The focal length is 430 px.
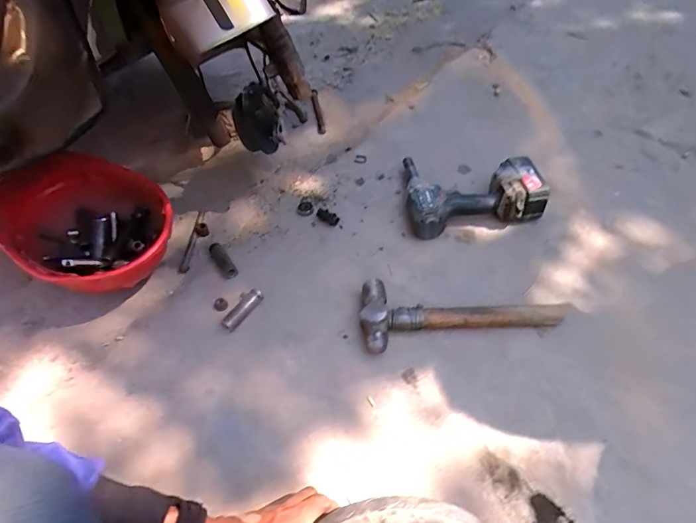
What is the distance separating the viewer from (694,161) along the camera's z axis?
875mm

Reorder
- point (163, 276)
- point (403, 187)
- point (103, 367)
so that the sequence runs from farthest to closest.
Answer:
point (403, 187) → point (163, 276) → point (103, 367)

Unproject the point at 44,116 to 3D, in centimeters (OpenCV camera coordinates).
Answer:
(-36.8, -17.5, 52.3)

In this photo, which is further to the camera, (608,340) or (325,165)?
(325,165)

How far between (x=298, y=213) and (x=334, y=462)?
0.448m

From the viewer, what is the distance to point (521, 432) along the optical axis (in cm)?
58.3

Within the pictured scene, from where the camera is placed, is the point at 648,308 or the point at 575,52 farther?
the point at 575,52

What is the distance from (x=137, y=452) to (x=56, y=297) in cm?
31.9

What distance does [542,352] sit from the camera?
63.5 cm

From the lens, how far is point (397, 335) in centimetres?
64.8

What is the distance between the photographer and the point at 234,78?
3.925 ft

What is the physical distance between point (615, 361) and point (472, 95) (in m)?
0.691

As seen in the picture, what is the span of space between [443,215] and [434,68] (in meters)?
0.597

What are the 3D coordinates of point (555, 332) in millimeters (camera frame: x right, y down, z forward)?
(314, 107, 653)

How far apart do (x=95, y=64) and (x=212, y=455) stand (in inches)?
22.82

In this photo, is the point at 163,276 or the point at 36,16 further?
the point at 163,276

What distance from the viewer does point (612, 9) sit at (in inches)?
51.37

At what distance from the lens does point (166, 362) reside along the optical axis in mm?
644

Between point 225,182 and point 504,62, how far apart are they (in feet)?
2.610

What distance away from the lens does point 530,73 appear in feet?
3.630

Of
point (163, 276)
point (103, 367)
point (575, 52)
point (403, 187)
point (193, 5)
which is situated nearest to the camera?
point (193, 5)

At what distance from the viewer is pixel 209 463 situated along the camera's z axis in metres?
0.561

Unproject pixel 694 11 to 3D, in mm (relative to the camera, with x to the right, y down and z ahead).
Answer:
(1005, -725, 1256)
